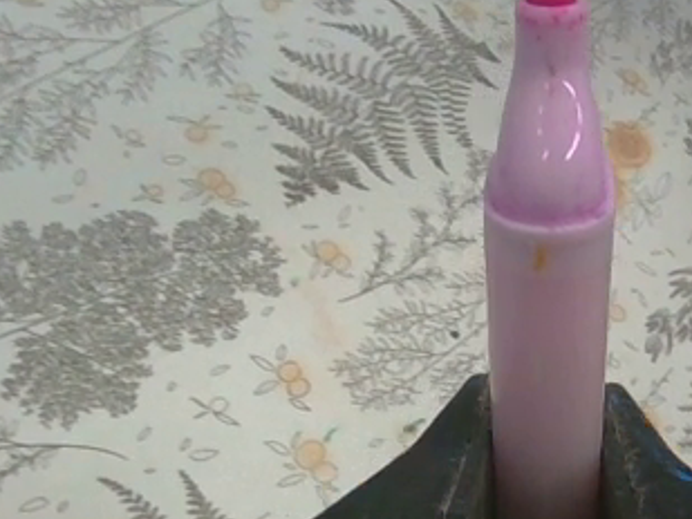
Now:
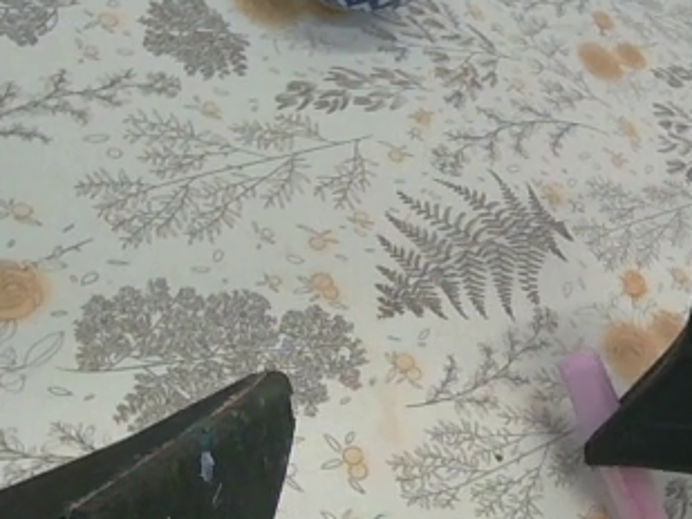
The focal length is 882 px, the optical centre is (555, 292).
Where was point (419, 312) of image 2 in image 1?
[334, 188]
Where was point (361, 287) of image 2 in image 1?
[260, 175]
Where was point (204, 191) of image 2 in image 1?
[45, 101]
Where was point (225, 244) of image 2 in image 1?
[85, 161]
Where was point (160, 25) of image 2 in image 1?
out of view
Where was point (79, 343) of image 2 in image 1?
out of view
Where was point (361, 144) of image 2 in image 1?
out of view
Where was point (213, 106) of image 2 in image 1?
out of view
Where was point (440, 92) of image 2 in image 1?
out of view
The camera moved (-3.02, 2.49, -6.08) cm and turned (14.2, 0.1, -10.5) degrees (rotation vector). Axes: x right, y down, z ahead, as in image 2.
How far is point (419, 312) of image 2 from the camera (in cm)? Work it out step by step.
In image 1: (334, 188)
Lens distortion: small
Without the rotation = (334, 188) rotated by (-14.2, -0.1, 10.5) degrees = (336, 368)
Shift in x = 336 - 419 = -83 px
Pixels from centre = 336 - 555 = -219 px
Depth = (focal length * move right - pixels from centre * move ahead) / shift = (882 * (-3.02) - (-219) * (-6.08)) / (-83) = (-2663.64 - 1331.52) / (-83) = -3995.16 / (-83) = 48.1 cm
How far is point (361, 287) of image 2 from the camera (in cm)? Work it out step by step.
In image 1: (260, 175)
Lens distortion: small
Without the rotation = (260, 175) rotated by (-14.2, -0.1, 10.5) degrees = (267, 342)
Shift in x = 267 - 361 = -94 px
Pixels from centre = 267 - 555 = -288 px
Depth = (focal length * move right - pixels from centre * move ahead) / shift = (882 * (-3.02) - (-288) * (-6.08)) / (-94) = (-2663.64 - 1751.04) / (-94) = -4414.68 / (-94) = 47.0 cm
